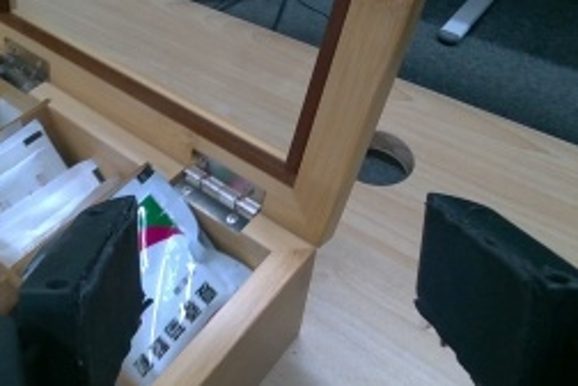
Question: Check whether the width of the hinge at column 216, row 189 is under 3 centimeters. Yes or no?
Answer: Yes.

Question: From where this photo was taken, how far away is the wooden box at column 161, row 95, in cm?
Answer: Approx. 21.9 centimeters.

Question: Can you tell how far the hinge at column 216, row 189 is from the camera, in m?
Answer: Approx. 0.205 meters.

